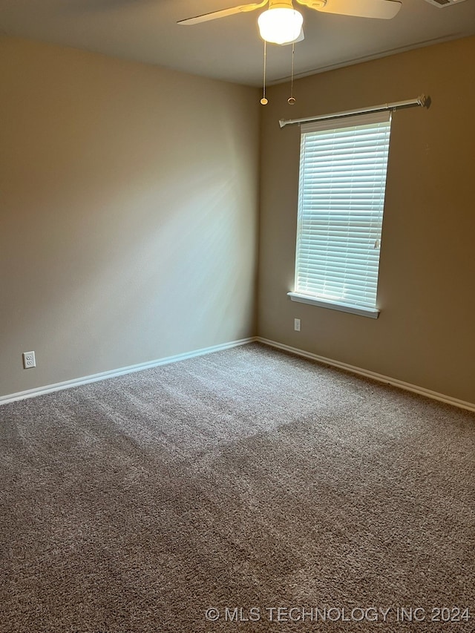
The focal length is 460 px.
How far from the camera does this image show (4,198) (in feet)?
10.0

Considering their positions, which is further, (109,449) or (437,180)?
(437,180)

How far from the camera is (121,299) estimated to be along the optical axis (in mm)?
3738

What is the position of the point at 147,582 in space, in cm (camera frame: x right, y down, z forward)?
(-34, 101, 173)

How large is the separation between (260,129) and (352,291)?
1832mm

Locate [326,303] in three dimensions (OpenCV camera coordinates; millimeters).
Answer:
(776, -117, 4008)

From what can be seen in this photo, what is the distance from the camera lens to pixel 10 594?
5.48 feet

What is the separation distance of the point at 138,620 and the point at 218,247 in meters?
3.19

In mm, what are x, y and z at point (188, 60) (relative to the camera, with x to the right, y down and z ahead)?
(-363, -1909, 3414)

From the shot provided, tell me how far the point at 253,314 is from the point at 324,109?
2.02 metres

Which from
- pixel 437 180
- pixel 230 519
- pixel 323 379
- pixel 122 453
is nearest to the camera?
pixel 230 519

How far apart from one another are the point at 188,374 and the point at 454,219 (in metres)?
2.32

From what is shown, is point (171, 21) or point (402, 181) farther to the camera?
point (402, 181)

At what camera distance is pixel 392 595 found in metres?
1.69

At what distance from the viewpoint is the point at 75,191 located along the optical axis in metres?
3.35

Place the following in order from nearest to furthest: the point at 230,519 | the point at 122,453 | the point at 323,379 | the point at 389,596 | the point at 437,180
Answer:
the point at 389,596 → the point at 230,519 → the point at 122,453 → the point at 437,180 → the point at 323,379

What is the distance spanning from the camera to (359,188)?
12.0 ft

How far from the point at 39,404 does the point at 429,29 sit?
3.50 m

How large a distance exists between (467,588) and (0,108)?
358 centimetres

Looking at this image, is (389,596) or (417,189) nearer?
(389,596)

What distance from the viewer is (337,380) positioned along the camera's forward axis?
374 cm

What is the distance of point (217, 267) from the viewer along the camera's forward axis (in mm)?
4309

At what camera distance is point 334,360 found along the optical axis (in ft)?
13.4
